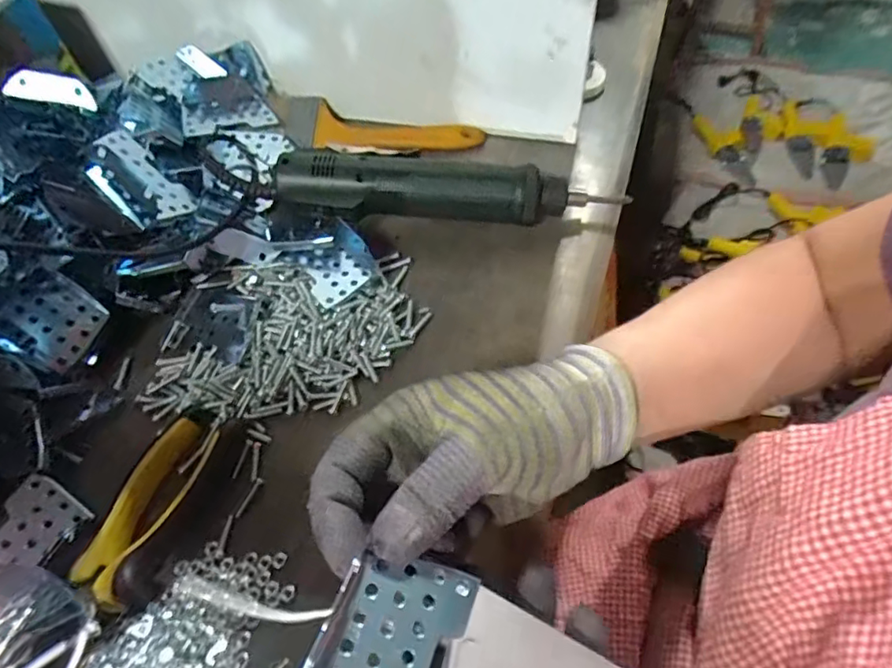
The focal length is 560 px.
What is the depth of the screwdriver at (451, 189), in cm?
40.0
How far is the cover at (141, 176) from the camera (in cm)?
36.3
